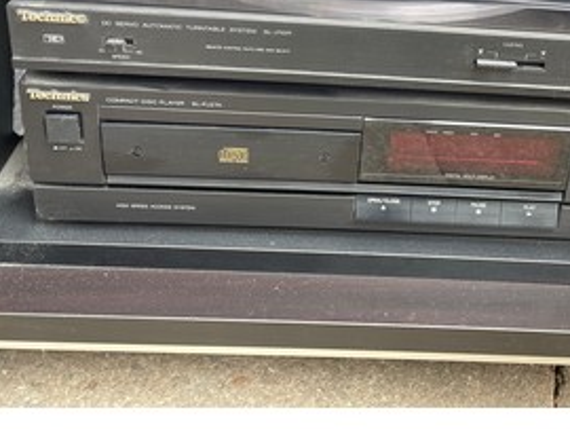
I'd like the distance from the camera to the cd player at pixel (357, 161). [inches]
33.6 in

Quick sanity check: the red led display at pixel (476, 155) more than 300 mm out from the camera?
yes

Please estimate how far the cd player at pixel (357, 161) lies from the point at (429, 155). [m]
0.044 m

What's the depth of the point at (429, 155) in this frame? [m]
0.852 m

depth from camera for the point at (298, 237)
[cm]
88.5 cm

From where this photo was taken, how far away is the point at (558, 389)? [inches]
37.6 in

